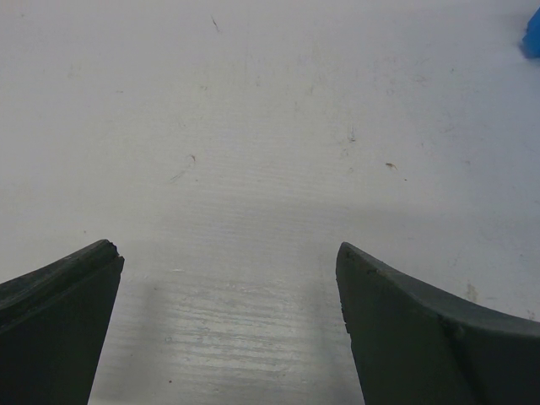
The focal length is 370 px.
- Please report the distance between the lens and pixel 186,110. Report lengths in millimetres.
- Approximately 229 mm.
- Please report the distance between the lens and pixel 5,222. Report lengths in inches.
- Close to 7.3 in.
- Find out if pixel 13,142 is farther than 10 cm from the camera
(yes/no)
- yes
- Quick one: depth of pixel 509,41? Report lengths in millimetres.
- That's 271 mm.
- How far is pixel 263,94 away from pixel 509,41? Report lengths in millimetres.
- Close to 180 mm.
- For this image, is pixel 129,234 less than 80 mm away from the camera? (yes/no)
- no
